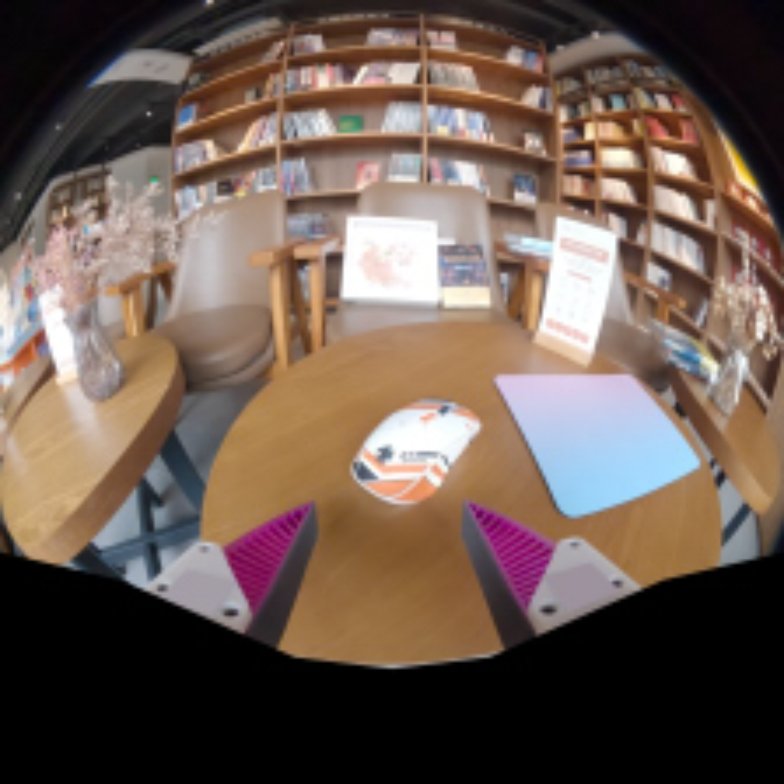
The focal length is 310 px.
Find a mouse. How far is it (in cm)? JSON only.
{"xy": [411, 456], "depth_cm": 21.6}
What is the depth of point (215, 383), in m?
0.65
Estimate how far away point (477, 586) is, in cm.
16.4
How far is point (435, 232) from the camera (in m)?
0.86
